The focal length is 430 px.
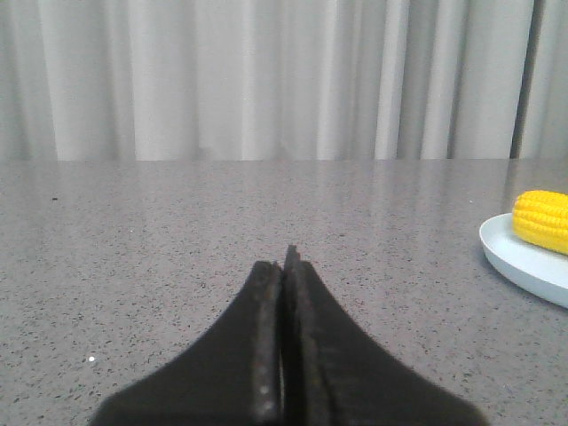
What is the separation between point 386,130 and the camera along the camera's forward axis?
0.75 m

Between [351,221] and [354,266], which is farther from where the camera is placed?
[351,221]

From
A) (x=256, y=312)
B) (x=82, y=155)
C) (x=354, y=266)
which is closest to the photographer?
(x=256, y=312)

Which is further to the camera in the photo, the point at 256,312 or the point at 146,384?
the point at 256,312

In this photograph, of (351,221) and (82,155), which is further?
(82,155)

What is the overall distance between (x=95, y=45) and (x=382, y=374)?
746 mm

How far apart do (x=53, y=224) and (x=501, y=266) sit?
1.408 feet

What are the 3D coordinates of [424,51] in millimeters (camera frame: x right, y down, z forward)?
(234, -236, 732)

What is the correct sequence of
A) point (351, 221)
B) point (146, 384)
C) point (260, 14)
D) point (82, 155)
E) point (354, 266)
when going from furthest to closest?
point (82, 155), point (260, 14), point (351, 221), point (354, 266), point (146, 384)

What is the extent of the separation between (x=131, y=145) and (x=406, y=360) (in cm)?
61.2

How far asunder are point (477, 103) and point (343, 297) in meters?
0.59

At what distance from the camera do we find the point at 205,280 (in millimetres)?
345

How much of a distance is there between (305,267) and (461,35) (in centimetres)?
74.0

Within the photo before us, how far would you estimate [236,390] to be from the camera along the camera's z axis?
6.2 centimetres

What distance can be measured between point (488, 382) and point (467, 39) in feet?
2.15

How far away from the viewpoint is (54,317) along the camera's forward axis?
29.6cm

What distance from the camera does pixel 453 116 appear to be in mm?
783

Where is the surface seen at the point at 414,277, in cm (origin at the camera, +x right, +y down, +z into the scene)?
(10.4, 6.8, 35.2)

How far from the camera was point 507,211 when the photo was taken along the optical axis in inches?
19.93

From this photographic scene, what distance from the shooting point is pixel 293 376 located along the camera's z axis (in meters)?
0.09

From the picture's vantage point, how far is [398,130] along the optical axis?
76.4 cm

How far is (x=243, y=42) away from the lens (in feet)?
2.26

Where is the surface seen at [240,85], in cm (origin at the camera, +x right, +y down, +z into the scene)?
(-7.3, -17.6, 71.4)
